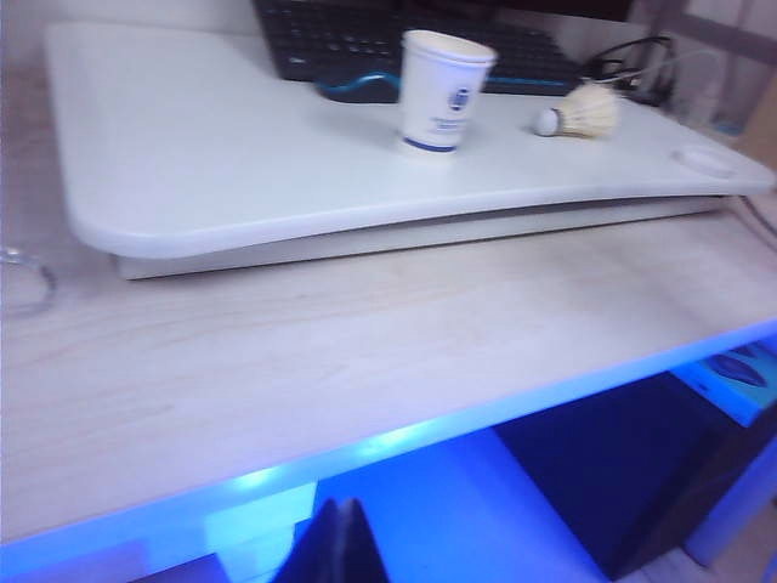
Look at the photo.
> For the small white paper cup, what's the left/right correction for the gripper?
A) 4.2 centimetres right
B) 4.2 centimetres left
A)
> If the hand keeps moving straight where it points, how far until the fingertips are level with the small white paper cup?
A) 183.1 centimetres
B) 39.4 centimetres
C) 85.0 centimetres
B)
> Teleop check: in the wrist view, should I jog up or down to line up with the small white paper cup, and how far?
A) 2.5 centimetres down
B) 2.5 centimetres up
B)
